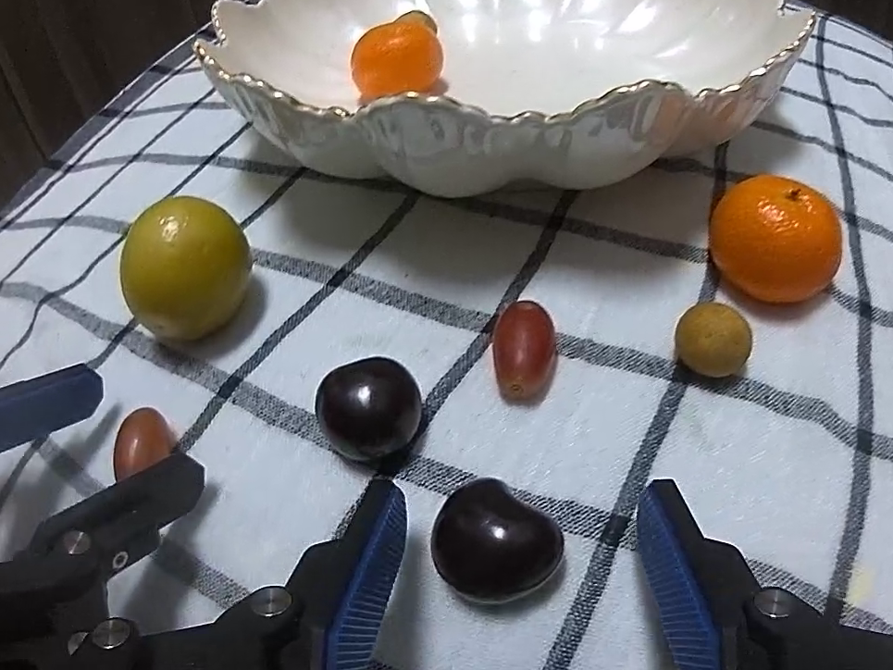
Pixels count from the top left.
Question: Would you say the dark glossy plum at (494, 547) is closer to the viewer than the bowl at (597, 54), or farther from the viewer?
Answer: closer

Question: Is the dark glossy plum narrow enough to fit between gripper fingers that open to 0.012 m?
Answer: no

Question: left or right: which way must the bowl at (597, 54) shift to be centred horizontally in the frame?
Answer: left

Question: Which way does the bowl at (597, 54) have to go in the picture to reach the dark glossy plum? Up or down?
Answer: down

